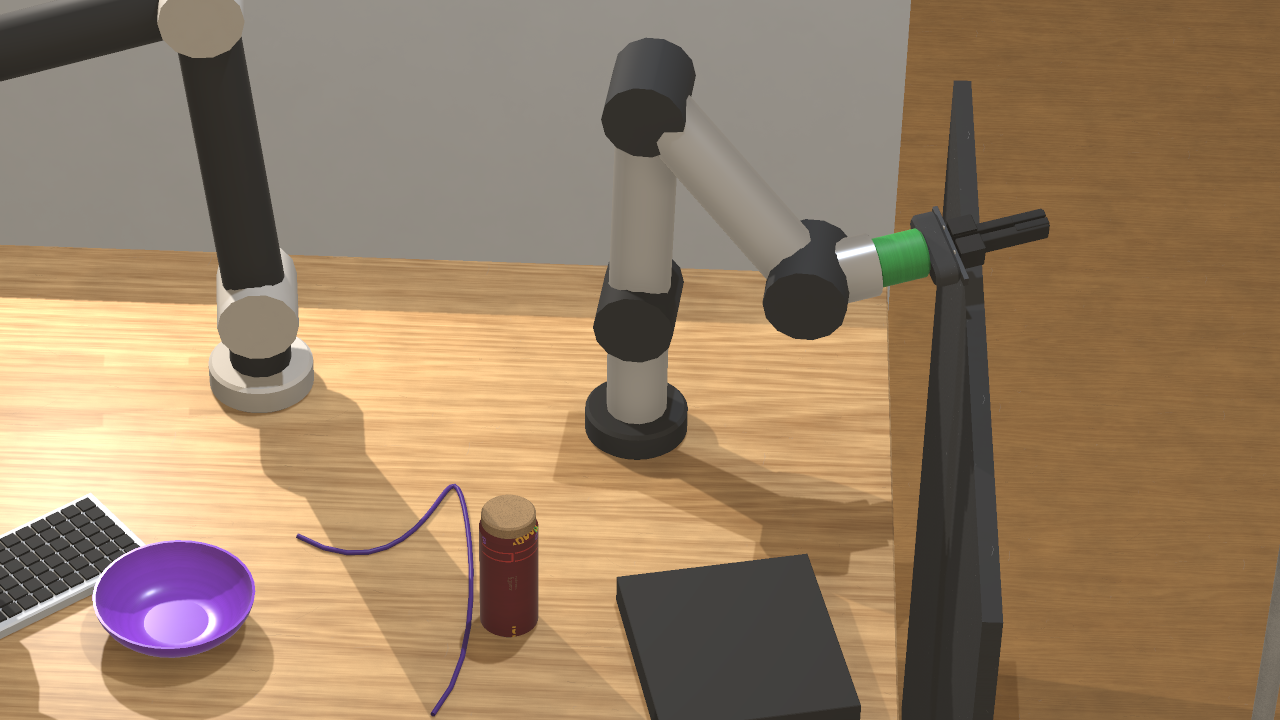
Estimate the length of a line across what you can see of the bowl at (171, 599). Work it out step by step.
Physical size ~ 16.7 cm
Edge pixels: (93, 599), (253, 599)
Apparent size = 253 - 93 = 160 px
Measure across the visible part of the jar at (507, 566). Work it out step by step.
Physical size ~ 6.0 cm
Edge pixels: (479, 566), (537, 566)
Apparent size = 537 - 479 = 58 px
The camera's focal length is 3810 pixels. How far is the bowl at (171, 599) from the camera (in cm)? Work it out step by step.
Distance from the camera = focal length * physical size / apparent size = 3810 * 16.7 / 160 = 397.7 cm
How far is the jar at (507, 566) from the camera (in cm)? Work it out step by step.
Distance from the camera = focal length * physical size / apparent size = 3810 * 6.0 / 58 = 394.1 cm
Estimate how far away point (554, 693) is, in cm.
393.6
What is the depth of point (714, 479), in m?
4.207
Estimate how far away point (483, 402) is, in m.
4.304
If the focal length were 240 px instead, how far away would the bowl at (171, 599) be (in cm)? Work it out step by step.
Distance from the camera = focal length * physical size / apparent size = 240 * 16.7 / 160 = 25.1 cm
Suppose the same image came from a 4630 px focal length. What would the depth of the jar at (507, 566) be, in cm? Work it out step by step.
Distance from the camera = focal length * physical size / apparent size = 4630 * 6.0 / 58 = 479.0 cm
